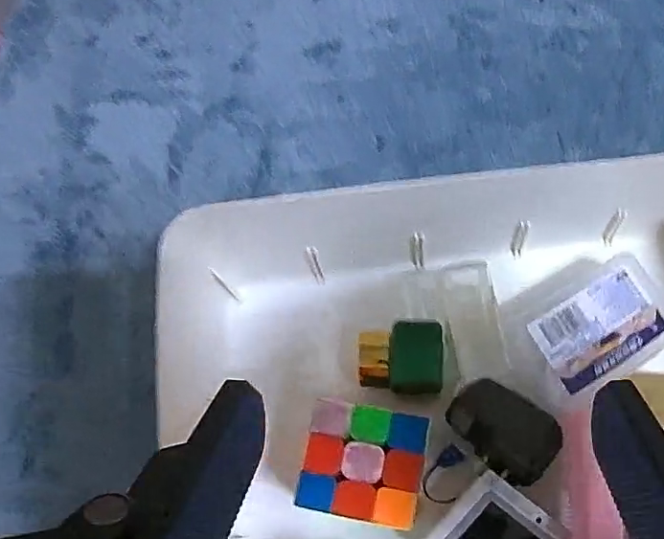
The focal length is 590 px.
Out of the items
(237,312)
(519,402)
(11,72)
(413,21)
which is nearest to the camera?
(519,402)

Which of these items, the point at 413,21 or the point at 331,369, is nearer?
the point at 331,369

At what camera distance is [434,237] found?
315mm

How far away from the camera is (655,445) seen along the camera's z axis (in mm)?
84

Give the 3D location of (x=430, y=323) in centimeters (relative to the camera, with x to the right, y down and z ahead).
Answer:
(4.9, 2.7, 29.1)

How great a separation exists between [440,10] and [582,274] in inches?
9.26

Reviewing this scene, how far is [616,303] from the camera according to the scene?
283 millimetres

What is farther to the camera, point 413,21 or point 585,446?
point 413,21

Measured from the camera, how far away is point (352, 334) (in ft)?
1.086

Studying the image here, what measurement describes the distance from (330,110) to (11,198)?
0.251 m

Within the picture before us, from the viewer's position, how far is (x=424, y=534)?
283 millimetres

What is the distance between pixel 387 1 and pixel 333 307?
25.2cm

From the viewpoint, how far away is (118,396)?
1.096 feet

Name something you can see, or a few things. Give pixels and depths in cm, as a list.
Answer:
- black charger (505, 430): 27.6 cm
- puzzle cube (364, 466): 25.2 cm
- blue cloth (364, 50): 41.1 cm
- white bin (192, 327): 29.4 cm

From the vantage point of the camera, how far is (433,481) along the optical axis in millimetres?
293

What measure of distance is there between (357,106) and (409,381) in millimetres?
200

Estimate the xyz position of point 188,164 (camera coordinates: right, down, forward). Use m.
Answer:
(-0.099, -0.070, 0.391)

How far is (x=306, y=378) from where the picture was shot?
32.4 centimetres
